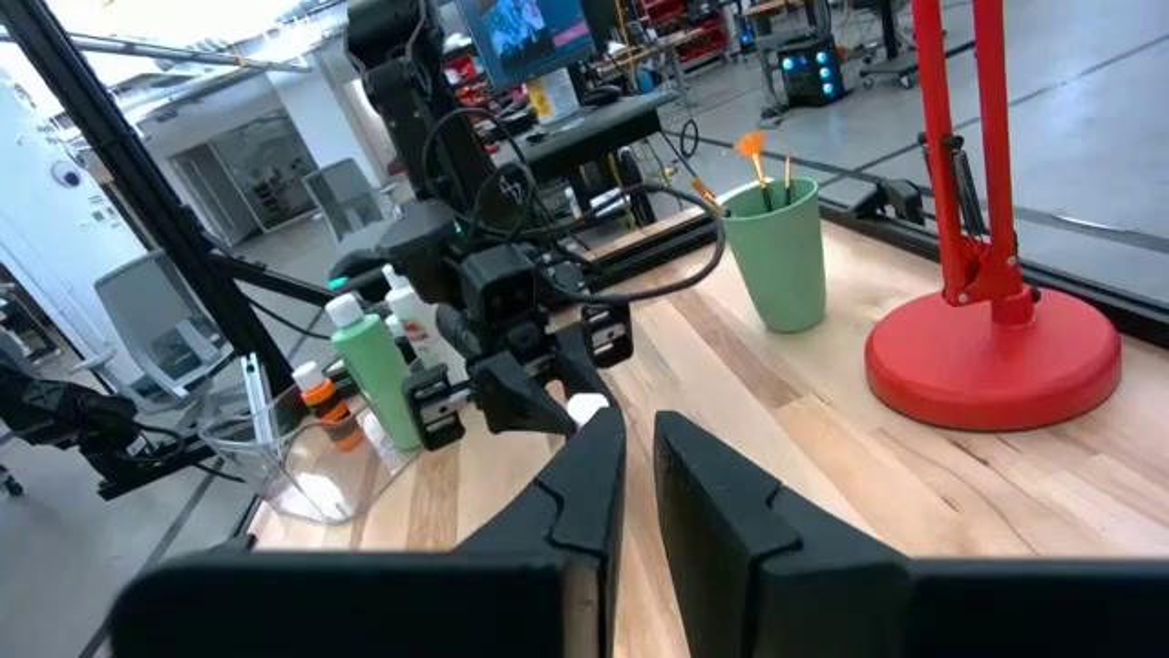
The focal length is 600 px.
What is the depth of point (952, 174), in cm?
35.2
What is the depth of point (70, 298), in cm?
335.3
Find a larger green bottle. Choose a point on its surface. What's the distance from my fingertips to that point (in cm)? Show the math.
Where the fingertips would meet: at (646, 435), depth ≈ 10.9 cm
Larger green bottle: at (362, 340), depth ≈ 56.4 cm
Forward = object depth − fingertip depth = 56.4 − 10.9 = 45.5 cm
Right of the fingertips ≈ -22.4 cm
Down from the fingertips ≈ -1.2 cm
Straight-line distance = √(forward² + right² + down²) = √(45.5² + (-22.4)² + (-1.2)²) = 50.7 cm
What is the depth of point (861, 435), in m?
0.408
